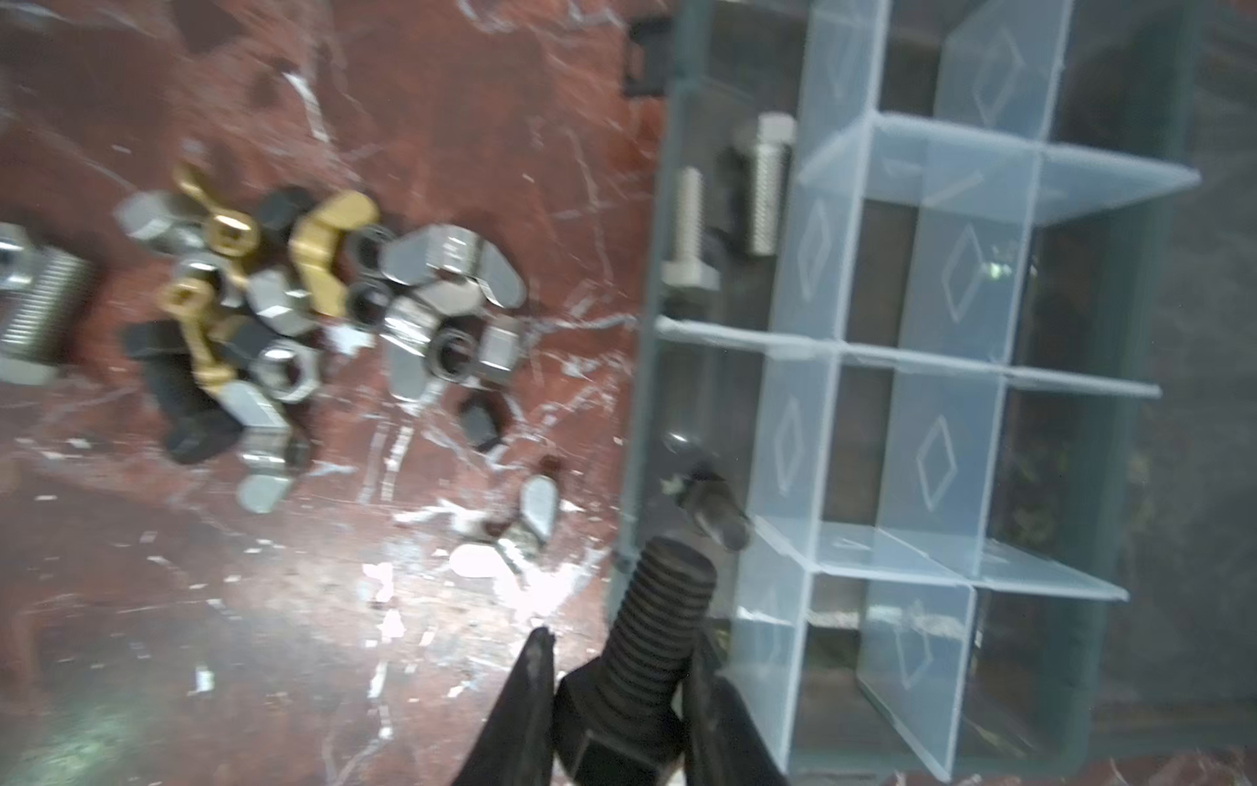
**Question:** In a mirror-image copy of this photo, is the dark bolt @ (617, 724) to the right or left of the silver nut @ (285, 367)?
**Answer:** left

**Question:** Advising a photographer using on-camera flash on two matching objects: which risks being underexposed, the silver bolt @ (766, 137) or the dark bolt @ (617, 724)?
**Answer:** the silver bolt

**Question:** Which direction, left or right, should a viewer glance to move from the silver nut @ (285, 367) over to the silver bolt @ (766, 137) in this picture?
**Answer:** right

